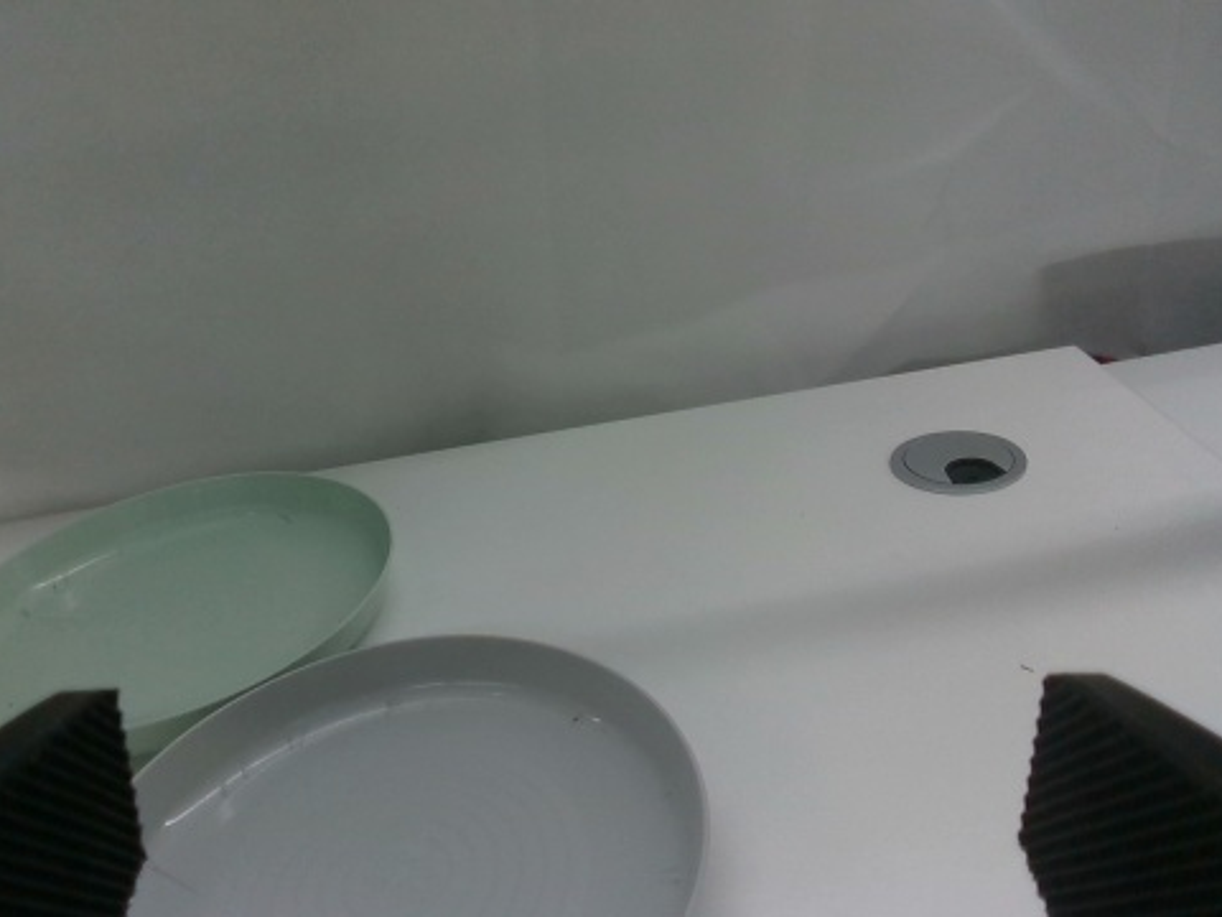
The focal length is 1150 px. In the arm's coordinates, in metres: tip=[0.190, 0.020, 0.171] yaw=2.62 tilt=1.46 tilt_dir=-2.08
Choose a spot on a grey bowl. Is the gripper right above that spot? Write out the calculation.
Grey bowl: pixel (441, 778)
Where the gripper would land: below the image
Offset right in the image ≈ -0.056 m
Offset up in the image ≈ 0.195 m
Image right, in the arm's axes = (cos(yaw), sin(yaw)) = (cos(2.62), sin(2.62)) = (-0.867, 0.498)
Image up, in the arm's axes = (-sin(yaw), cos(yaw)) = (-0.498, -0.867)
Move = offset right × image right + offset up × image up = -0.056 × (-0.867, 0.498) + 0.195 × (-0.498, -0.867) = (-0.049, -0.197) m
New position = tip + move = (0.190, 0.020) + (-0.049, -0.197) = (0.141, -0.177) m
Distance to move = √((-0.049)² + (-0.197)²) = 0.203 m
Lined up (within 0.02 m)? 0.203 ≥ 0.02, so no
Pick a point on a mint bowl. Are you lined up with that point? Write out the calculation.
Mint bowl: pixel (161, 599)
Where the gripper would land: below the image
Offset right in the image ≈ -0.195 m
Offset up in the image ≈ 0.338 m
Image right, in the arm's axes = (cos(yaw), sin(yaw)) = (cos(2.62), sin(2.62)) = (-0.867, 0.498)
Image up, in the arm's axes = (-sin(yaw), cos(yaw)) = (-0.498, -0.867)
Move = offset right × image right + offset up × image up = -0.195 × (-0.867, 0.498) + 0.338 × (-0.498, -0.867) = (0.001, -0.390) m
New position = tip + move = (0.190, 0.020) + (0.001, -0.390) = (0.191, -0.370) m
Distance to move = √(0.001² + (-0.390)²) = 0.390 m
Lined up (within 0.02 m)? 0.390 ≥ 0.02, so no
